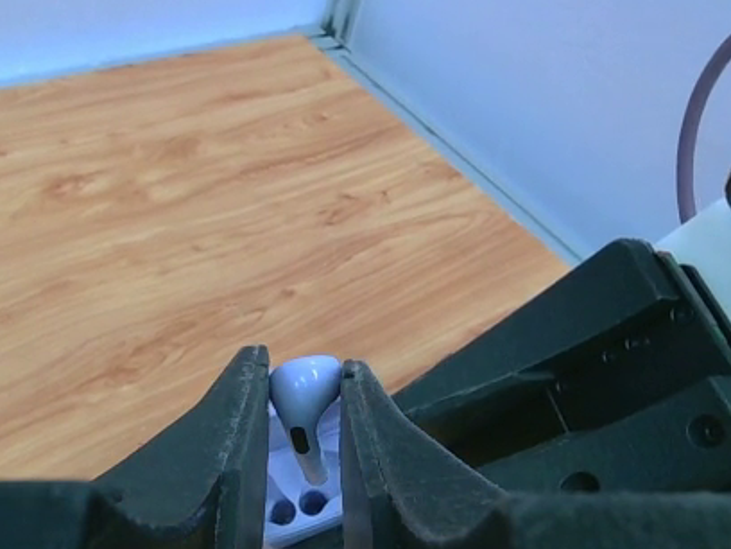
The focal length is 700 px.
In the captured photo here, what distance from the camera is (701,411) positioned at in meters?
0.173

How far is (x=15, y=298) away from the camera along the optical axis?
1.577 feet

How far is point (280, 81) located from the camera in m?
0.766

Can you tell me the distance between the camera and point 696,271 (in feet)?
0.649

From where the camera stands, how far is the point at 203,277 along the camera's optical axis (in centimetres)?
54.3

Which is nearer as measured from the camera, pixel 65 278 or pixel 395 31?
pixel 65 278

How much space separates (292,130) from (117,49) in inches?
8.38

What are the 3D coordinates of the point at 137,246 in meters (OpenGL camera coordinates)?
(-0.182, 0.022, -0.545)

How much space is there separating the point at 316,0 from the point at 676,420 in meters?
0.811

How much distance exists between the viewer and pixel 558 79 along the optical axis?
0.730 m

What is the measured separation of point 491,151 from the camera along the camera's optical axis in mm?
822

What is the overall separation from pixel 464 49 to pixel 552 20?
4.52 inches

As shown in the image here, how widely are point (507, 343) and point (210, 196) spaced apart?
0.454 metres

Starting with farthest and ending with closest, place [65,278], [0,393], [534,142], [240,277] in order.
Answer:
[534,142], [240,277], [65,278], [0,393]

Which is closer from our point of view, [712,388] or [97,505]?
[97,505]

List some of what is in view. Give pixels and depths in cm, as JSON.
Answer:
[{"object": "case", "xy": [301, 501], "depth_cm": 17.6}, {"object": "pale lavender earbud", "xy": [307, 392], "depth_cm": 13.7}]

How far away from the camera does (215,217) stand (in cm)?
59.3

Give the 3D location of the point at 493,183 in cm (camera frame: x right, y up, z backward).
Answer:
(14.4, 10.3, -81.4)
